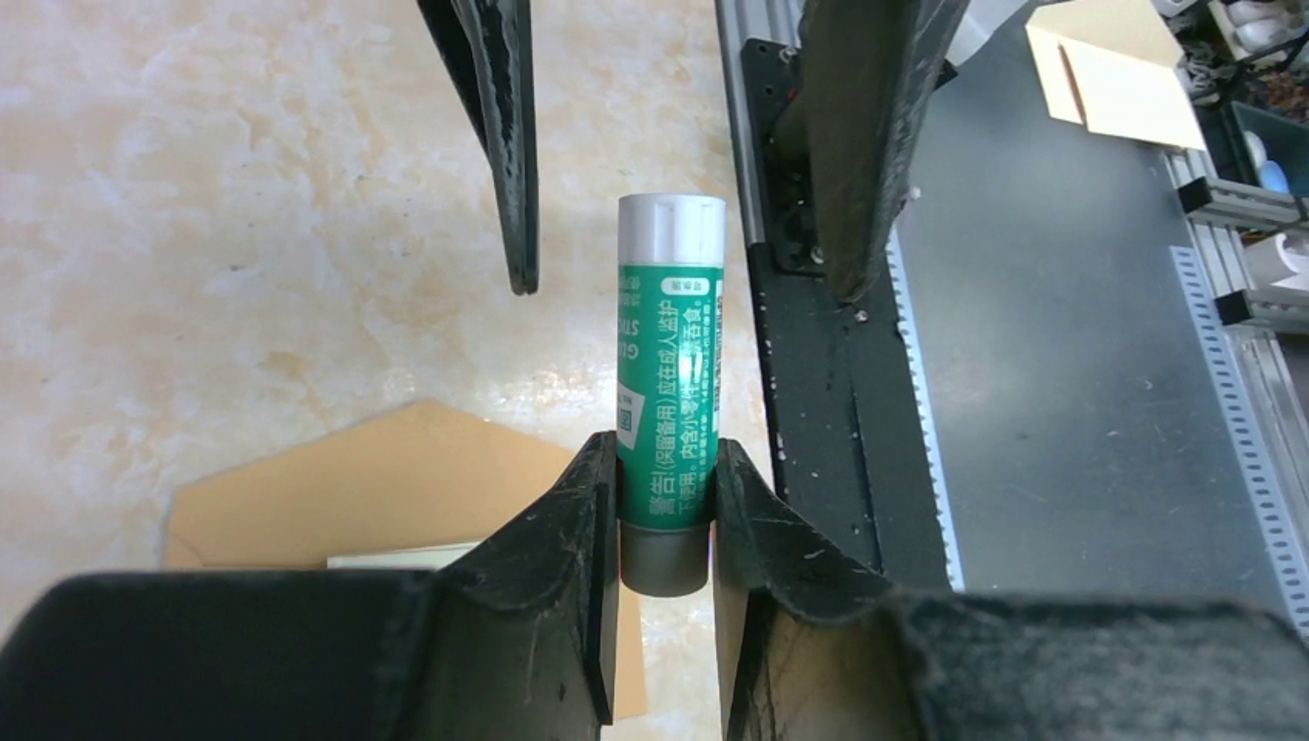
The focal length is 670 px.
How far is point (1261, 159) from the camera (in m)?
2.213
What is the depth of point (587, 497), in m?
0.105
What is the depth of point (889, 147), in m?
0.116
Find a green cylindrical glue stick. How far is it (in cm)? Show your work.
Position in the image: (670, 224)
Opposite edges: (667, 595), (673, 195)
Size in the image = sqrt((673 - 667)^2 + (595 - 195)^2) = 400 px
Actual size ≈ 7.2 cm
Distance = focal length * actual size / size in the image = 670 * 7.2 / 400 = 12.1 cm
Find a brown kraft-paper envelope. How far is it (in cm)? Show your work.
Position in the image: (334, 497)
Opposite edges: (354, 426), (376, 550)
Size in the image = sqrt((376 - 354)^2 + (550 - 426)^2) = 126 px
Actual size ≈ 6.4 cm
Distance = focal length * actual size / size in the image = 670 * 6.4 / 126 = 34.0 cm
